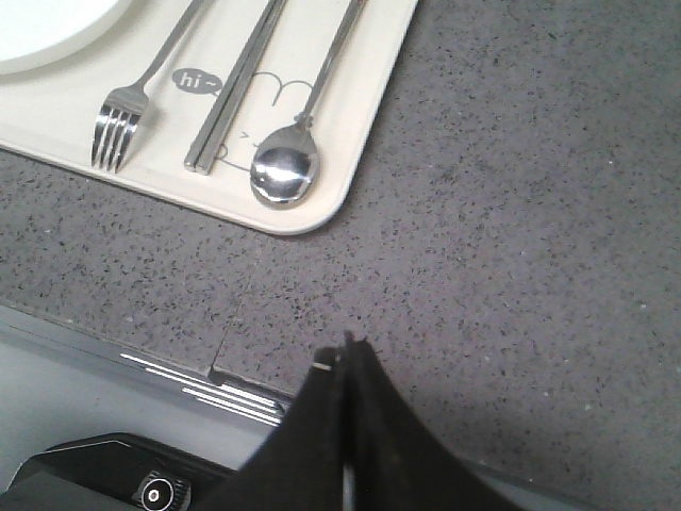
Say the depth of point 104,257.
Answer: 28.1 cm
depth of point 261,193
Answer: 29.2 cm
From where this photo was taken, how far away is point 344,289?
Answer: 27.7 cm
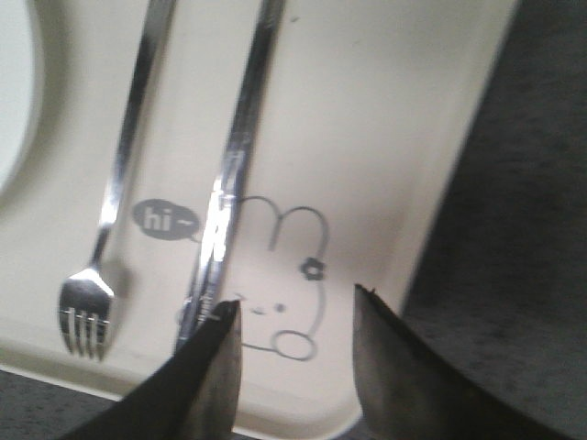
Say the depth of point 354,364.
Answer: 11.6 cm
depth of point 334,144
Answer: 19.6 cm
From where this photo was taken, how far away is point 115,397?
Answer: 21.5 cm
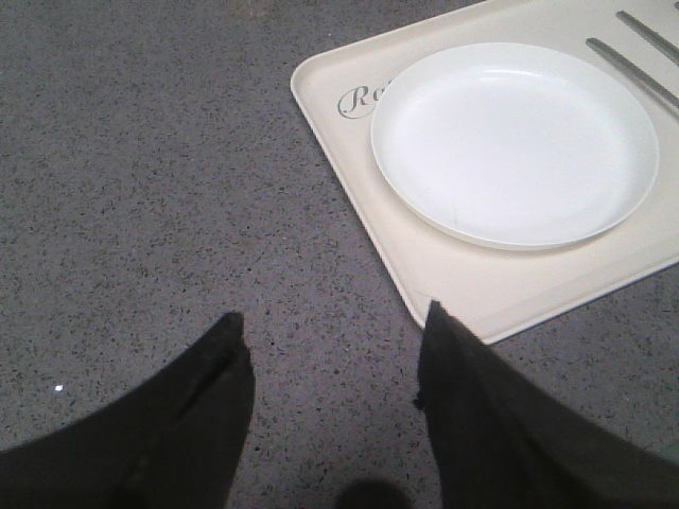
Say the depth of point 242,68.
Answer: 43.5 cm
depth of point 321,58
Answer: 41.8 cm
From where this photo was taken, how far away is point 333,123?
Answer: 39.0 cm
